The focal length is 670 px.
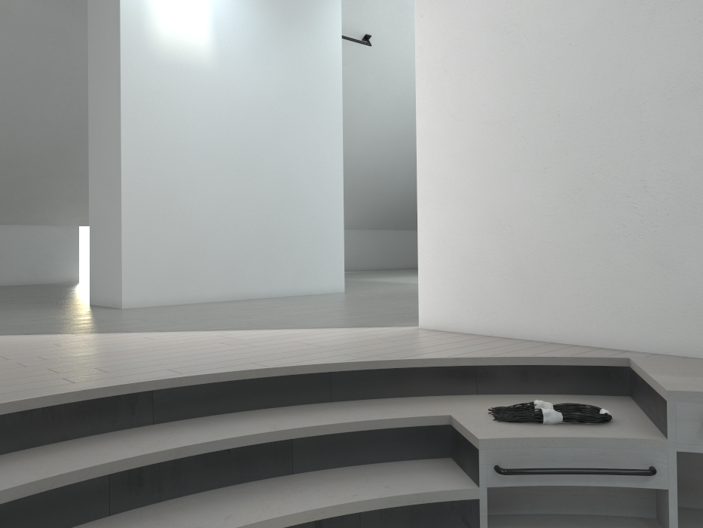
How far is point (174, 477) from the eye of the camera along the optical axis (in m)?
2.33

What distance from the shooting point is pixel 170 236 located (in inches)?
240

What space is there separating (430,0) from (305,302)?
308 cm

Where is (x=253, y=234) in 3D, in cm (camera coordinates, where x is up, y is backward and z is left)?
(30, -675, 99)

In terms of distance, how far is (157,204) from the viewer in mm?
6014

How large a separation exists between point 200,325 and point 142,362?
145 cm

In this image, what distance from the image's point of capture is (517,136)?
12.1 ft

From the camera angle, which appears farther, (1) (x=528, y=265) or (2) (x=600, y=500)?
(1) (x=528, y=265)

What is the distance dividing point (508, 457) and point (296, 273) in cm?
489

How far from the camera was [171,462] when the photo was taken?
7.60 feet

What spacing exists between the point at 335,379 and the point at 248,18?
484 cm

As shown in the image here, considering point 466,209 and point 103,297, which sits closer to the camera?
point 466,209

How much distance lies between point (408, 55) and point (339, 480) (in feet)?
30.0

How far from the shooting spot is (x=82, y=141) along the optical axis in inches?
358

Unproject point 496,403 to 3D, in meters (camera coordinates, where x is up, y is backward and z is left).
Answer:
(-0.61, -2.95, -0.63)

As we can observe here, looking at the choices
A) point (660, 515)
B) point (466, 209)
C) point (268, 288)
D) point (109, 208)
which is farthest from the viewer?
point (268, 288)

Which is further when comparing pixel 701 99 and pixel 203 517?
pixel 701 99

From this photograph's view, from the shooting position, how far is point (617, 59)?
3257 mm

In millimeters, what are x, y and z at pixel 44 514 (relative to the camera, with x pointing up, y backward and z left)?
(-755, -2028, 928)

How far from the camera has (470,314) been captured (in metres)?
3.94

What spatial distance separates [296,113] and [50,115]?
11.7 ft

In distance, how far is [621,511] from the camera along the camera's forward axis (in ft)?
8.53

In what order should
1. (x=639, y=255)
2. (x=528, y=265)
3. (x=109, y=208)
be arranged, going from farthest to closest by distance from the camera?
(x=109, y=208)
(x=528, y=265)
(x=639, y=255)
